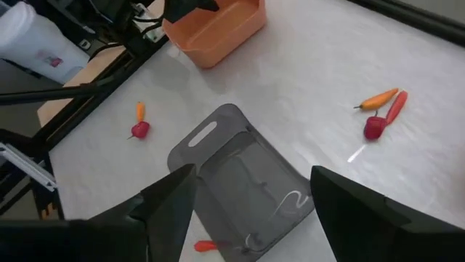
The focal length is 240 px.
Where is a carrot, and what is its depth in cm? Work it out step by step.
Position in the image: (373, 102)
Edges: (362, 109), (397, 91)
Apparent size = √((397 - 362)² + (109 - 91)²) = 39 px
Actual size ≈ 5.6 cm
Depth = focal length · actual size / apparent size = 240 · 5.6 / 39 = 34.5 cm
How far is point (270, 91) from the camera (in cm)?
43.7
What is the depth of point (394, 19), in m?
0.41
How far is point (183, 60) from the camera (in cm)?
54.9
